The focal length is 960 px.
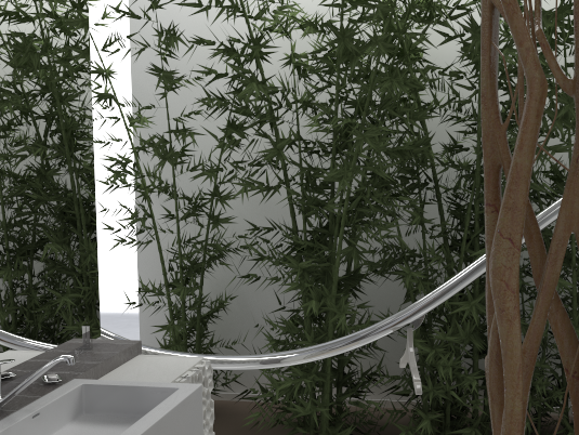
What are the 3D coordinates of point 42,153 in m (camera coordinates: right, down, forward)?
(-0.73, -0.19, 2.86)

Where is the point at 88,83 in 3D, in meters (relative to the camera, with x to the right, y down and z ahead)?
(-0.66, -0.44, 3.17)

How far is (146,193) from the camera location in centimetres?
586

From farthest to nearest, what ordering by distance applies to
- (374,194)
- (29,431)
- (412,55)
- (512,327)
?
(412,55) → (374,194) → (29,431) → (512,327)

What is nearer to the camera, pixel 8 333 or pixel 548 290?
pixel 548 290

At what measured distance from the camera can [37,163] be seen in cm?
283

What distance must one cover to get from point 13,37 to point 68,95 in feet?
1.19

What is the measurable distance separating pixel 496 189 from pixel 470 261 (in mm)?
3357

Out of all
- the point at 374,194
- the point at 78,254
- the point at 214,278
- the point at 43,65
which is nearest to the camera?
the point at 43,65

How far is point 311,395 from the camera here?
17.2 ft

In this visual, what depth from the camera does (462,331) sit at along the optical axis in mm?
5021

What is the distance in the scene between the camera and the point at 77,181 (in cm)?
309

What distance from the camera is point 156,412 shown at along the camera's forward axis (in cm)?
242

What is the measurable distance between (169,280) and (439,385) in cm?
201

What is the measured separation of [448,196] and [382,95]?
0.69 m

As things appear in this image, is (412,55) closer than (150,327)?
Yes

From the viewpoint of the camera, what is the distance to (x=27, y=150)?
277 centimetres

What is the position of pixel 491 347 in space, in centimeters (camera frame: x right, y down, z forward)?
(43, 28, 203)

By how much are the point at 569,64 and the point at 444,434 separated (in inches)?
83.0

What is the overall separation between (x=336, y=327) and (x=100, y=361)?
2.32 m

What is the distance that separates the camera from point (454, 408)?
5.33m

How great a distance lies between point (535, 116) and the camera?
6.08ft

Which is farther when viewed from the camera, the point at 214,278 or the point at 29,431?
the point at 214,278
